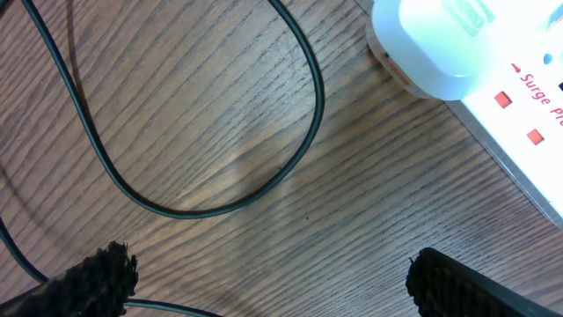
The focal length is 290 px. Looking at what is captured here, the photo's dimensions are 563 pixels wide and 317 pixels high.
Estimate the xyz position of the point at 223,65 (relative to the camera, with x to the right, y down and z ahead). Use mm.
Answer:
(-33, -54, 168)

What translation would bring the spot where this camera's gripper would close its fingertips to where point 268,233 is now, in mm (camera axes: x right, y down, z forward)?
(-6, 15, 91)

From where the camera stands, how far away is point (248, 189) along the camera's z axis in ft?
0.60

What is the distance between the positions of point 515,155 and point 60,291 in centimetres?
17.3

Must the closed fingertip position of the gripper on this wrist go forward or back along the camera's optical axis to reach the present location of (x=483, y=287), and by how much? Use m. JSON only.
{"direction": "back", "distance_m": 0.028}

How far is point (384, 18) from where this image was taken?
101 millimetres

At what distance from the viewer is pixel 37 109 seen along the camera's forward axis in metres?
0.20

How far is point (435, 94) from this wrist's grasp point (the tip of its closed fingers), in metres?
0.08

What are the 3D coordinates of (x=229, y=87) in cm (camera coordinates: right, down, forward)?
(-3.0, -4.1, 17.0)

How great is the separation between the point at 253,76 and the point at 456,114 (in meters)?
0.11

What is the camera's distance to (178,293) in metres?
0.21

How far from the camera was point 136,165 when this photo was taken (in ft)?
0.63

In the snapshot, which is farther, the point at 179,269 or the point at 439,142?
the point at 179,269

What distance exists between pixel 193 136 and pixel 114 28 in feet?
0.27

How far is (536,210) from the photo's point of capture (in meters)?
0.15

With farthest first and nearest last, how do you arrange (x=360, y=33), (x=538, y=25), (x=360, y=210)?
(x=360, y=210) > (x=360, y=33) > (x=538, y=25)

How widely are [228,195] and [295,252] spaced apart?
57 millimetres

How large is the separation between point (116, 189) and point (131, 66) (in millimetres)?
86

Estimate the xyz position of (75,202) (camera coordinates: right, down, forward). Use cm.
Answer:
(-15.1, 3.4, 20.9)

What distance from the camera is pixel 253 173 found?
0.18m

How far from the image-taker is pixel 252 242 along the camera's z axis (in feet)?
0.62

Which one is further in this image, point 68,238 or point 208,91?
point 68,238

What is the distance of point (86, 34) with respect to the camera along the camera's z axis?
179 mm

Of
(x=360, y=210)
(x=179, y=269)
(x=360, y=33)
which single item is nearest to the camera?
(x=360, y=33)

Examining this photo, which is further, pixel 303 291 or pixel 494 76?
pixel 303 291

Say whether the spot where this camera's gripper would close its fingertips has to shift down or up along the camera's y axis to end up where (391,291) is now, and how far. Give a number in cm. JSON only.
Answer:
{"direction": "down", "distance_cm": 5.1}

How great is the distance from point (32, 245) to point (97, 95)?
14.0 cm
